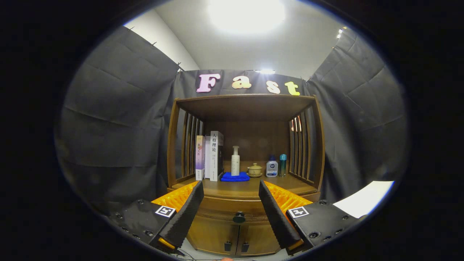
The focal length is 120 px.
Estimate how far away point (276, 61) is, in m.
2.13
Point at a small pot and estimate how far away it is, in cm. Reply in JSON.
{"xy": [255, 173], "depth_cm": 57.5}
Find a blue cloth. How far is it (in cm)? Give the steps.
Position in the image: (227, 178)
Edges: (221, 177), (248, 176)
Apparent size = sqrt((248 - 221)**2 + (177 - 176)**2) = 27 px
Actual size ~ 12.3 cm
Depth = focal length * actual size / apparent size = 120 * 12.3 / 27 = 54.7 cm
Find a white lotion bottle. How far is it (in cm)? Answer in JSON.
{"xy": [236, 157], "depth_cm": 59.4}
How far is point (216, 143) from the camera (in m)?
0.54
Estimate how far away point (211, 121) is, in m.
0.74
